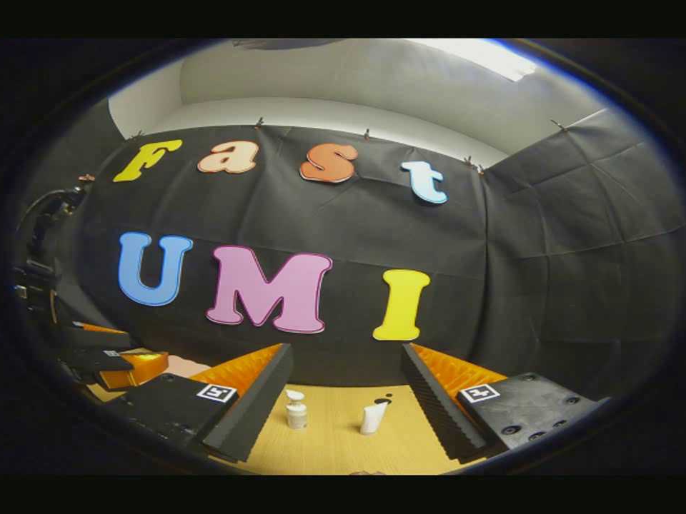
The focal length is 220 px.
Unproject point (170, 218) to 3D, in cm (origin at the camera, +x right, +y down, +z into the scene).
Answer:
(-62.8, -18.1, 56.7)

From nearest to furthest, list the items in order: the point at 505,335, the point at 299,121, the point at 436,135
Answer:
the point at 505,335, the point at 299,121, the point at 436,135

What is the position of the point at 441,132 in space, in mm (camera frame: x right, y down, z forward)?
(715, -1076, 1182)

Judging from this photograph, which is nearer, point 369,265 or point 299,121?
point 369,265

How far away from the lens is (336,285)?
637 mm

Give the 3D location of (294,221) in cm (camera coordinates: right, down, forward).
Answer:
(-14.7, -12.4, 64.4)

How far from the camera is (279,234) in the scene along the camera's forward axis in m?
0.63

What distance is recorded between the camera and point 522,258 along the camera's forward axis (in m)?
0.59

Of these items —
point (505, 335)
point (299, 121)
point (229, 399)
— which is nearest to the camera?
point (229, 399)

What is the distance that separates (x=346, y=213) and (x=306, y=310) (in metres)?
0.36

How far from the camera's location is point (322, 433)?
0.37m

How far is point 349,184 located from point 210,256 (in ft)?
1.73

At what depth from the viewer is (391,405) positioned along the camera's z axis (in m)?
0.54

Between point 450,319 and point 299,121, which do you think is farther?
point 299,121

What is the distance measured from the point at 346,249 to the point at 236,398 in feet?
1.99

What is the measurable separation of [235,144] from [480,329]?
1.30 metres

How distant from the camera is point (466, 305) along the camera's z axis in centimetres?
70.4

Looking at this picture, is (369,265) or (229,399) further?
(369,265)

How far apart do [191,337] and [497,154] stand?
242.2cm

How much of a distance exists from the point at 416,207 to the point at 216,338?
84.6cm

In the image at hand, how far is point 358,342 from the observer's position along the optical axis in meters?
0.63

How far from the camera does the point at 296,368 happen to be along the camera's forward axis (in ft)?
1.94

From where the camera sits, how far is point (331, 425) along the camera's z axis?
420 millimetres
